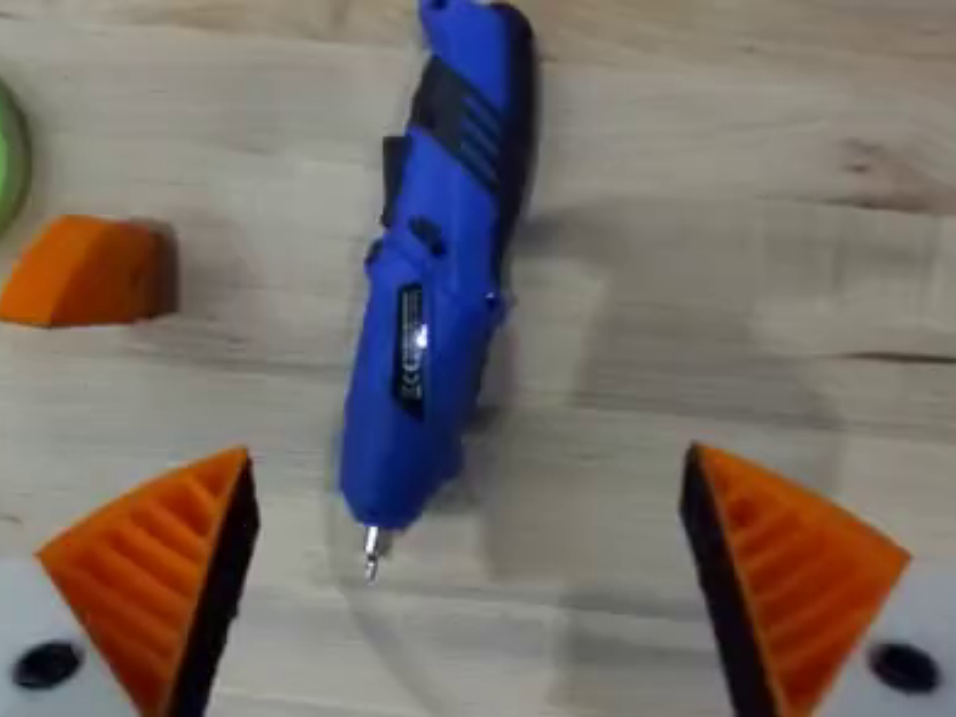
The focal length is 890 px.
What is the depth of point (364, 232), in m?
0.369
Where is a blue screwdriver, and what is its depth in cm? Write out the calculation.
Position in the image: (459, 157)
Edge pixels: (368, 279), (505, 303)
Size in pixels = √((505 − 368)² + (303 − 279)²) = 139 px
Physical size ≈ 5.3 cm
Distance = focal length × physical size / size in pixels = 890 × 5.3 / 139 = 33.9 cm
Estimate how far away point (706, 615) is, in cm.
38.4
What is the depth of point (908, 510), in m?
0.375
